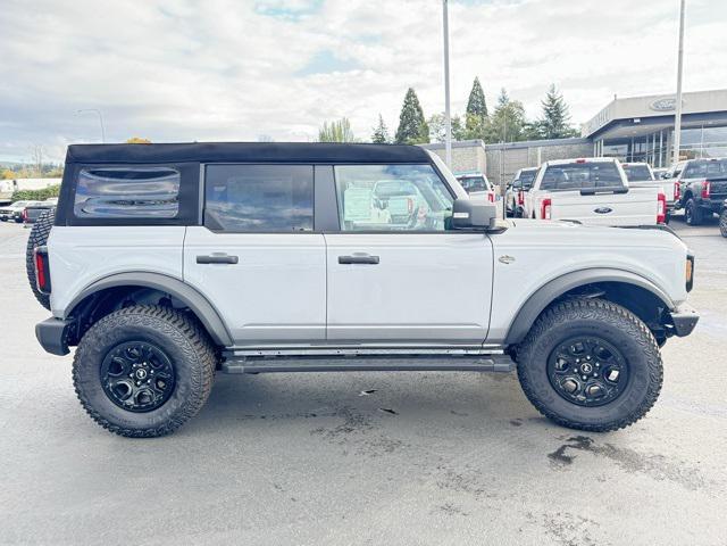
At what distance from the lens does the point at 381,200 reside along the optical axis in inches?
146

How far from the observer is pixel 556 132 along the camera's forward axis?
68.9 meters

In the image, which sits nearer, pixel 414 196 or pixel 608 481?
pixel 608 481

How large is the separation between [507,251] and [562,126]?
73.0 metres

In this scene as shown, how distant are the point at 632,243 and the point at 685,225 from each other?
47.6ft

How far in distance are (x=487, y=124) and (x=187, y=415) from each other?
71.0 meters

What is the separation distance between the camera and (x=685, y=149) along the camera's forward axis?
31891mm

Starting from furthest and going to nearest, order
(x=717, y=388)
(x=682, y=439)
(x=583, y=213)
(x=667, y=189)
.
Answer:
(x=667, y=189) → (x=583, y=213) → (x=717, y=388) → (x=682, y=439)

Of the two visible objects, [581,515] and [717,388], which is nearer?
[581,515]

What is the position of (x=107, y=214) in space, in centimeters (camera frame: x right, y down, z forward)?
(-175, -40, 365)

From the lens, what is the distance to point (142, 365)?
3.67m

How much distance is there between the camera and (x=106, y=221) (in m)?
3.64

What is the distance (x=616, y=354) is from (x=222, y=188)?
289cm

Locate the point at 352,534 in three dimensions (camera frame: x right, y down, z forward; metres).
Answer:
(-0.05, 1.28, 2.62)

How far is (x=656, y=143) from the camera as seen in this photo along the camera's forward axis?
3503 cm

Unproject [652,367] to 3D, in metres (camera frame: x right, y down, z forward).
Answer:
(1.88, 0.62, 3.47)

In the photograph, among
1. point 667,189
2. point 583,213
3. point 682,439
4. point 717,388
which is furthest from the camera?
point 667,189

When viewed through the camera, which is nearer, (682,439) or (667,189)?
(682,439)

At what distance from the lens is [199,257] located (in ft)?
11.6

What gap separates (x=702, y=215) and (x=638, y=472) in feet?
45.9

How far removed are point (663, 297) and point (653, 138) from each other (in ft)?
123

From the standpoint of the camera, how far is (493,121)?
68625 millimetres

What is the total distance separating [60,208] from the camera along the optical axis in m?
3.62
